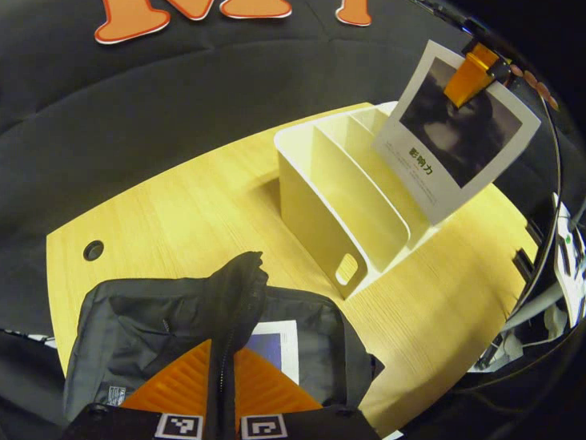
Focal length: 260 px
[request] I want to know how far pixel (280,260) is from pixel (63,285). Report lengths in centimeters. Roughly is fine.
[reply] 47
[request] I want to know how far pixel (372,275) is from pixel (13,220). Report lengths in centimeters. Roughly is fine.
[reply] 78
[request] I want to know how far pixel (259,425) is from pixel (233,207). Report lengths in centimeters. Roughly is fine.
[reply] 49
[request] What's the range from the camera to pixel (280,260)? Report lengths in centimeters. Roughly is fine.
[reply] 45
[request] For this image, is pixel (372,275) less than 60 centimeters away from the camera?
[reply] Yes.
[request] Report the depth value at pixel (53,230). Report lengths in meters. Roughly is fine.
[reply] 0.43
